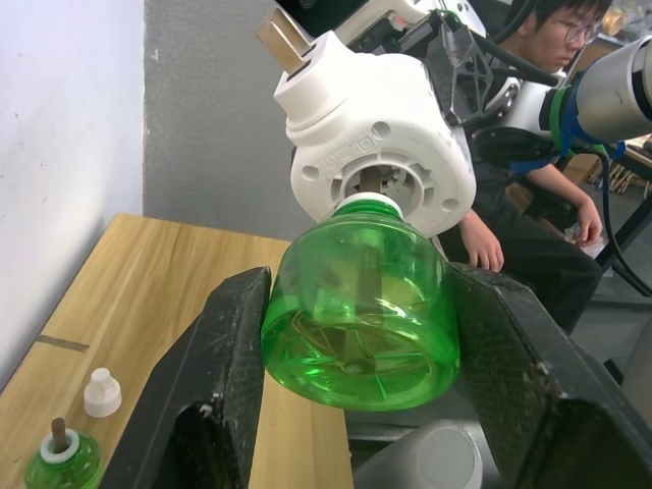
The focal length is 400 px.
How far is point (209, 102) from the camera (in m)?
0.659
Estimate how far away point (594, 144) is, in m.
0.297
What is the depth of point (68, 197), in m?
0.446
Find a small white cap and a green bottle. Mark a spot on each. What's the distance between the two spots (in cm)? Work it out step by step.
Small white cap: at (103, 396), depth ~ 30.6 cm
Green bottle: at (359, 333), depth ~ 7.8 cm
Offset in the image plane ~ 20.5 cm
Depth offset = 30.6 - 7.8 = 22.8 cm
Distance = sqrt(offset in the image plane**2 + depth offset**2) = sqrt(20.5**2 + 22.8**2) = 30.7 cm
